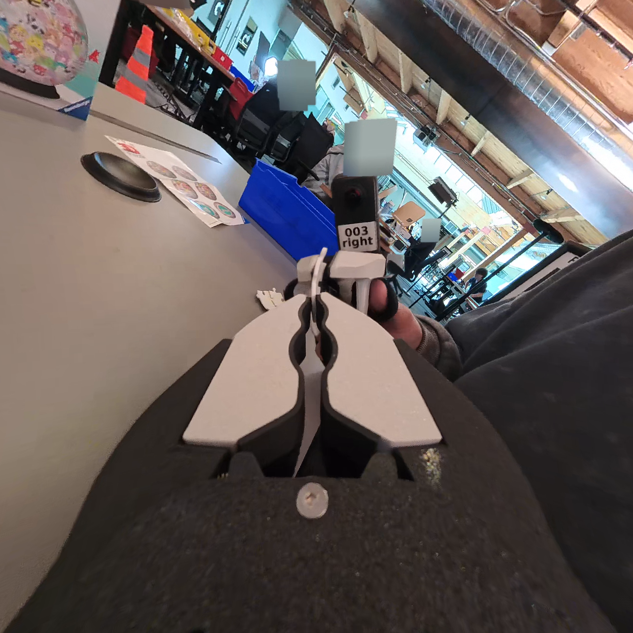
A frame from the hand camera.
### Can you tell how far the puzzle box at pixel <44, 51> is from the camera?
0.322 m

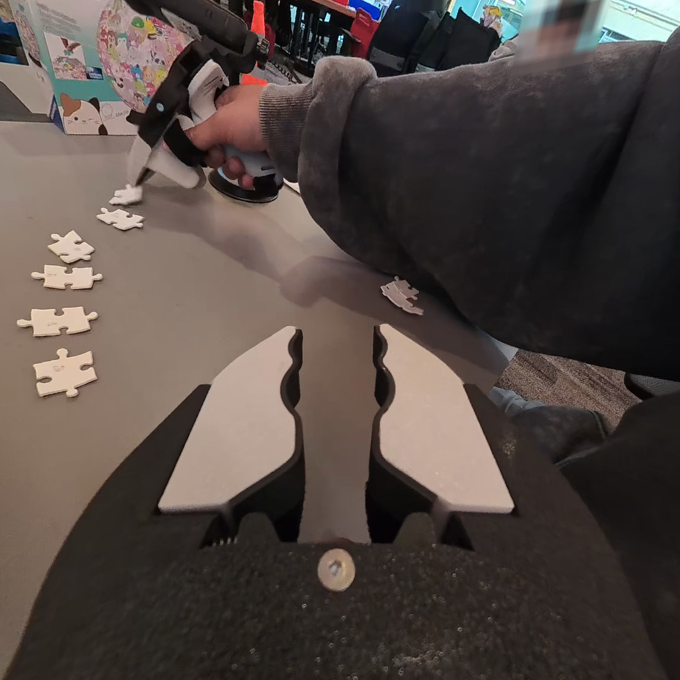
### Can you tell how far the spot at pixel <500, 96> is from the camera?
0.232 m

